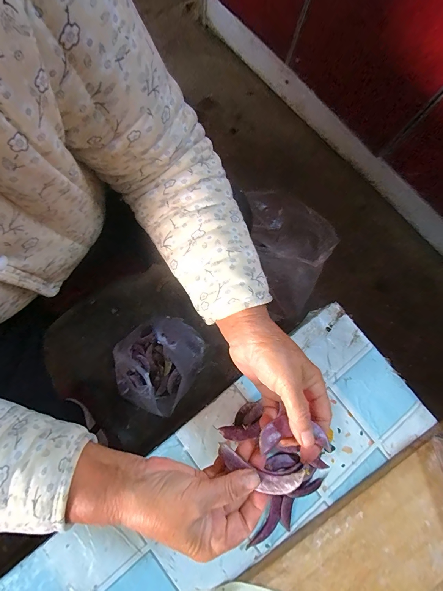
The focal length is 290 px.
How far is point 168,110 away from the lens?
0.862 ft

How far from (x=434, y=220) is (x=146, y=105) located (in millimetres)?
908

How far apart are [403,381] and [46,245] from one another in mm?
472

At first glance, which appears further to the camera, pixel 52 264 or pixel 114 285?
pixel 114 285

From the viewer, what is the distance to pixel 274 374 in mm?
276

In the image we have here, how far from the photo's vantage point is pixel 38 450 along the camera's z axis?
26.0 centimetres

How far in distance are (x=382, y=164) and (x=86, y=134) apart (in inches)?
34.39

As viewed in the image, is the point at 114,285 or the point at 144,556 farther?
the point at 114,285

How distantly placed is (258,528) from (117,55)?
495mm

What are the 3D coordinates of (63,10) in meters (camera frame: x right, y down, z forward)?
(-0.087, -0.157, 0.161)

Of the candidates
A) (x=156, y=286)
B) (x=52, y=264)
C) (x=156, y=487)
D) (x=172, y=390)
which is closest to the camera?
(x=156, y=487)

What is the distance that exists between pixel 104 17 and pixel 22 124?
0.084m

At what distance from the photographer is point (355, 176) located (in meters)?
0.972

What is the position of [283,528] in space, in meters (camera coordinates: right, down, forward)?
(0.078, 0.292, 0.367)

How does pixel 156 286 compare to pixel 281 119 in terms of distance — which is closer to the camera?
pixel 156 286

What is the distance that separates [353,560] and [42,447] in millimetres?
373

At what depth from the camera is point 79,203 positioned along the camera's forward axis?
0.276 m

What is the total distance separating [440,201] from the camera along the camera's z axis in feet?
2.622

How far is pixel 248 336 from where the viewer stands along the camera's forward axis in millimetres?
292

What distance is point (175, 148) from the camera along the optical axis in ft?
0.943

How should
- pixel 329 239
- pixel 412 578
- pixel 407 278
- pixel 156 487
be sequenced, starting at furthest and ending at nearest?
pixel 407 278 > pixel 329 239 > pixel 412 578 > pixel 156 487

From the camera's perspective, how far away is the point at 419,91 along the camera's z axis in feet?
2.220

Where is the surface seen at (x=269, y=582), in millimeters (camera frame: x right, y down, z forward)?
(56, 331, 337)
